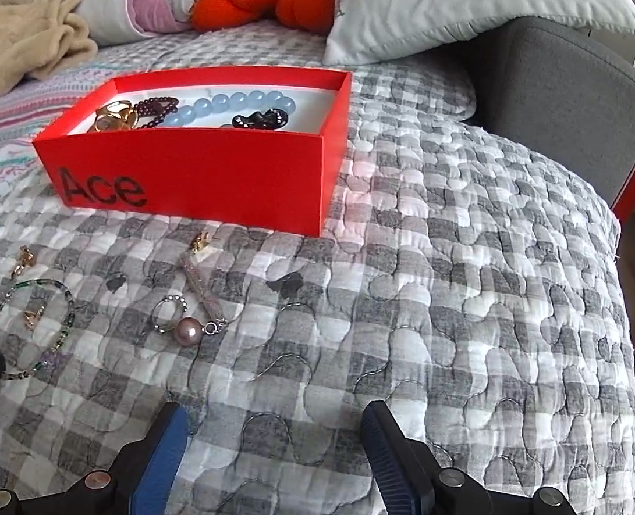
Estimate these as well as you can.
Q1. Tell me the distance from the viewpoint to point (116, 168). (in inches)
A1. Approximately 6.7 in.

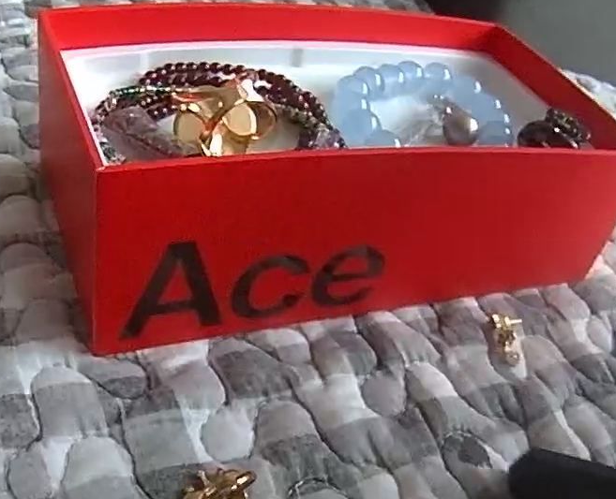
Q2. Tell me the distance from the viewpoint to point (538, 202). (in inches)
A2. Approximately 8.0 in.

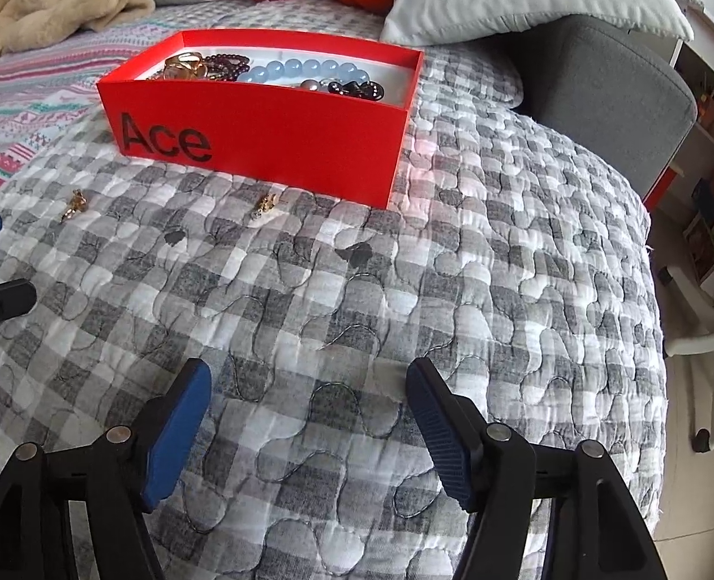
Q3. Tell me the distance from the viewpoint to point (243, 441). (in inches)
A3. Approximately 4.1 in.

